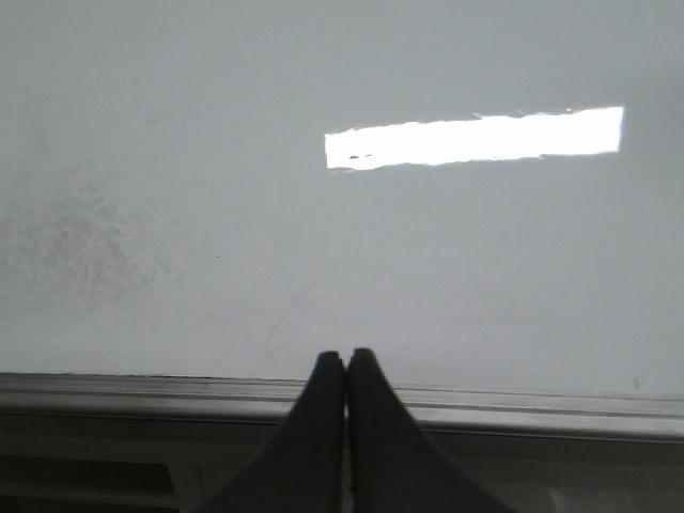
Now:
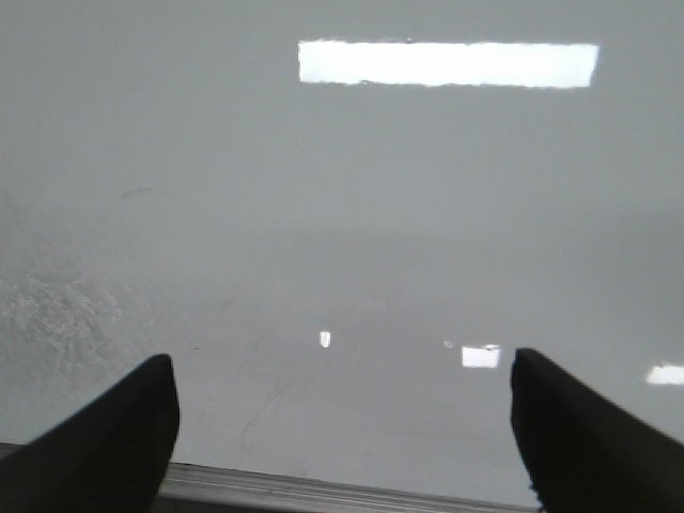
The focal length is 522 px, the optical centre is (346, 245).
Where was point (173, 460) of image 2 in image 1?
[193, 374]
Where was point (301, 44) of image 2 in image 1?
out of view
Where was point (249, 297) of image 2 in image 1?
[270, 202]
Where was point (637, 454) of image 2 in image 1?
on the gripper
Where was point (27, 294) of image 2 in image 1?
[50, 222]
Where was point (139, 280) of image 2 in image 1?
[160, 197]
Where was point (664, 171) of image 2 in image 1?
out of view
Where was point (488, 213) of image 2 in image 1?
[511, 95]
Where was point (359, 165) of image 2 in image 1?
[375, 67]
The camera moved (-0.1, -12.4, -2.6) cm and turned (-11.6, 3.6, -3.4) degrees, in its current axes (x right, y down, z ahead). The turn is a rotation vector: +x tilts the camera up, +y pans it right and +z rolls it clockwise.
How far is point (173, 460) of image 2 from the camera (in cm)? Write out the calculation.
Match in image 1: (193, 374)
Lens distortion: small
Corrected for the turn = (193, 374) rotated by (11.6, -3.6, 3.4) degrees = (157, 257)
Parallax in y = 257 - 460 = -203 px
Pixels from centre = 257 - 245 = 12 px
Depth = (focal length * move down - pixels from centre * move ahead) / parallax = (522 * (-12.4) - 12 * (-2.6)) / (-203) = (-6472.8 - (-31.2)) / (-203) = -6441.6 / (-203) = 31.7 cm
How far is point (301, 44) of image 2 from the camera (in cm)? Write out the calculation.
Match in image 1: out of view, so can't triangulate
Depth by eye ≈ 33.4 cm
